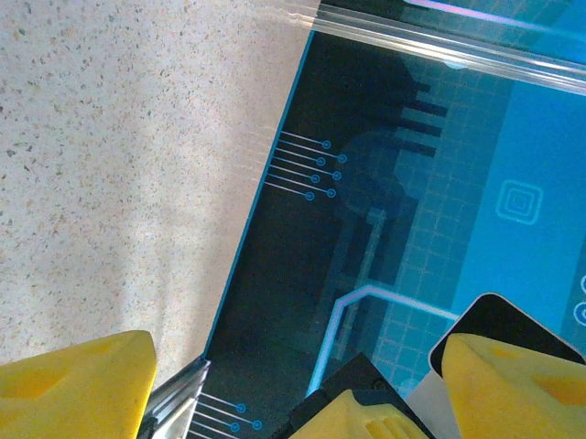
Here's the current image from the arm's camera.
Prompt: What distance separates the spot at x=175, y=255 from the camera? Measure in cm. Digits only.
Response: 38.9

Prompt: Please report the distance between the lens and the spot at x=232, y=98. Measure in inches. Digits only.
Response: 16.1

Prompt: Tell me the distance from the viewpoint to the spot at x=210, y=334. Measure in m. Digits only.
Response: 0.668

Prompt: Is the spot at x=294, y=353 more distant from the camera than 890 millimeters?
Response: No

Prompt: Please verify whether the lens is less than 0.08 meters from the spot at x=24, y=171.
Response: No

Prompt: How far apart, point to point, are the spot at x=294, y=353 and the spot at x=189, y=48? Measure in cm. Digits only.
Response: 56.0

